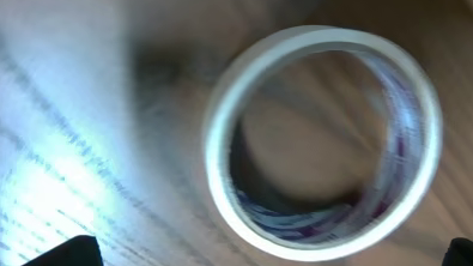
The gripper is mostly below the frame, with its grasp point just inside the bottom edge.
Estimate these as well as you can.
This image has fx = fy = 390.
the beige tape roll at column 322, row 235 distance from lens: 16.1 cm.
lateral move to align with the beige tape roll: 2.3 cm right.
